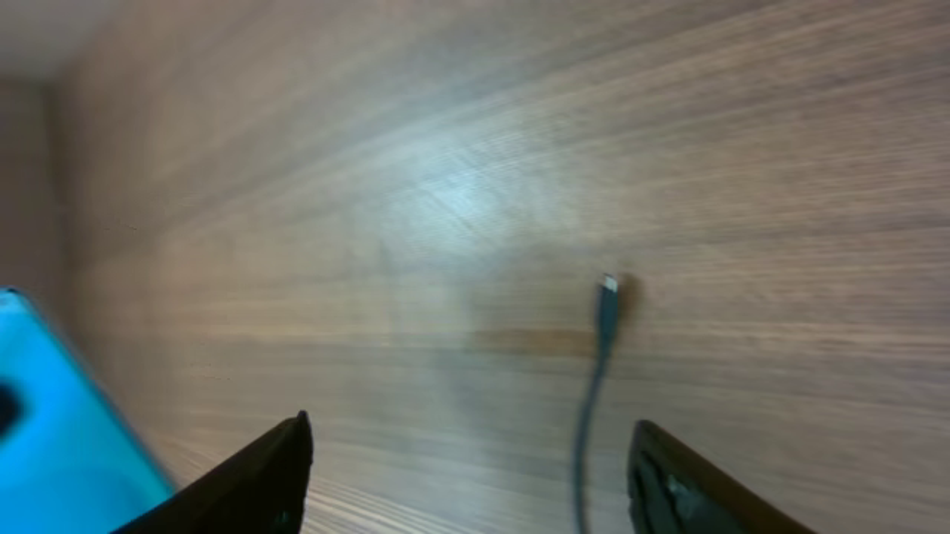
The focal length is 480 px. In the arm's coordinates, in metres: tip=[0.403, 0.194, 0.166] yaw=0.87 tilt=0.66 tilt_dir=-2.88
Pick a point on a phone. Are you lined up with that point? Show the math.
Phone: pixel (83, 481)
Where the gripper would land if lowered vertically: (658, 316)
Offset right in the picture ~ -0.149 m
Offset up in the picture ~ -0.046 m
Picture right, in the arm's axes = (cos(yaw), sin(yaw)) = (cos(0.87), sin(0.87)) = (0.645, 0.764)
Picture up, in the arm's axes = (-sin(yaw), cos(yaw)) = (-0.764, 0.645)
Move = offset right * picture right + offset up * picture up = -0.149 * (0.645, 0.764) + (-0.046) * (-0.764, 0.645) = (-0.061, -0.144) m
Target = tip + move = (0.403, 0.194) + (-0.061, -0.144) = (0.342, 0.050) m
Length of the move = sqrt((-0.061)**2 + (-0.144)**2) = 0.156 m
Lined up (within 0.02 m)? 0.156 >= 0.02, so no
